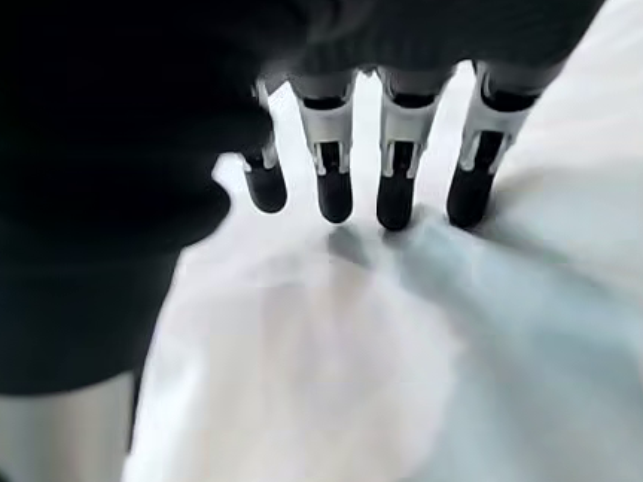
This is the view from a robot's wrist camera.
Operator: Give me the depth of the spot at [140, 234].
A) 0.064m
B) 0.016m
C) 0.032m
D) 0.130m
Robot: A) 0.064m
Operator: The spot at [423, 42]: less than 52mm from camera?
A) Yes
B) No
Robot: B) No
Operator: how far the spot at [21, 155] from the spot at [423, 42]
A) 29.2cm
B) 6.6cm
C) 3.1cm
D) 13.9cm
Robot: B) 6.6cm
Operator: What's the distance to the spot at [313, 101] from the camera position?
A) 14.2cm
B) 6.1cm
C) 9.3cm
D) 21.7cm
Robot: A) 14.2cm
